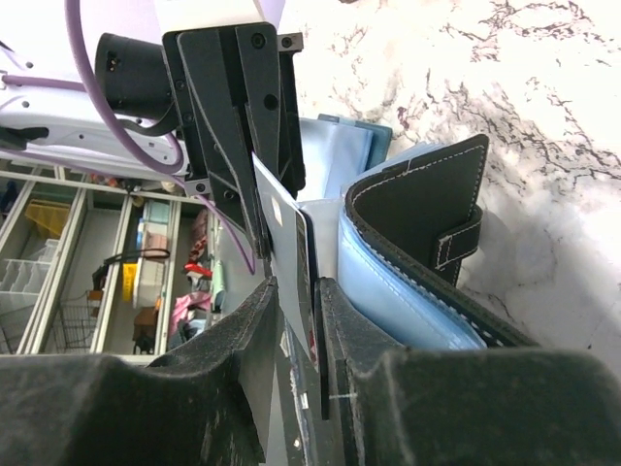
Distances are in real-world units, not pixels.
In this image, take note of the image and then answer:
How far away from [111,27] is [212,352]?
82.3cm

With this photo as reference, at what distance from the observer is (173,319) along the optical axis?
7.392 feet

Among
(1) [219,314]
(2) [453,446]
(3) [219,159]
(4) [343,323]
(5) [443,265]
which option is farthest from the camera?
(1) [219,314]

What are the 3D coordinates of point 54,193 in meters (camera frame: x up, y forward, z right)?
(0.292, 2.606, -1.794)

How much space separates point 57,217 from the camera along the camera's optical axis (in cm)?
252.3

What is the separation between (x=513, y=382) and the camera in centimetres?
3.2

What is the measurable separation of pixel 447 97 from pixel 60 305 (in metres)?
2.530

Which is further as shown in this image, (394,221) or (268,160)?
(268,160)

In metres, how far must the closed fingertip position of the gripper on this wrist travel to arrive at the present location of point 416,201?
0.057

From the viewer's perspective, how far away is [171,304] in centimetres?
231.3

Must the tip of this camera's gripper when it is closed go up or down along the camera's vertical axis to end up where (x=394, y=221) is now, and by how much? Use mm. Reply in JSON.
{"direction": "up", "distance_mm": 25}

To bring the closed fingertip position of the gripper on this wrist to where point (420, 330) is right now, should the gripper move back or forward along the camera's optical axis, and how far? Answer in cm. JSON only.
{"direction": "back", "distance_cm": 4.9}

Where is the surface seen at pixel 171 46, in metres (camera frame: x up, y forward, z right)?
(0.101, 0.201, -0.076)

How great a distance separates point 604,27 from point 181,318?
233.2 cm

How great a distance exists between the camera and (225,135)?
0.636ft

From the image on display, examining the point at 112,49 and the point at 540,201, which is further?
the point at 112,49

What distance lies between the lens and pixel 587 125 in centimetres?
15.4

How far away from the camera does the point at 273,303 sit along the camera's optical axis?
139 millimetres

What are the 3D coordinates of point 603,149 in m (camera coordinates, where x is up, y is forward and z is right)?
(0.034, 0.147, 0.113)

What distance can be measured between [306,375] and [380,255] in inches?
13.01

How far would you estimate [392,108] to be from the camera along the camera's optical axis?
11.75 inches

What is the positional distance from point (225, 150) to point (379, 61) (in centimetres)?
19.9

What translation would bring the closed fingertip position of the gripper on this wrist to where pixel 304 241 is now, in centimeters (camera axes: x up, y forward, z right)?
(1.8, -1.7, 0.3)

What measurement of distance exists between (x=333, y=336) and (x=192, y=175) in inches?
7.40

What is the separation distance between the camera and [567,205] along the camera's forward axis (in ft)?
0.521

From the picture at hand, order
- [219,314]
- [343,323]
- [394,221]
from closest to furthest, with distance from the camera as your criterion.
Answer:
[343,323], [394,221], [219,314]

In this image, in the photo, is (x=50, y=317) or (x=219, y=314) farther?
(x=50, y=317)
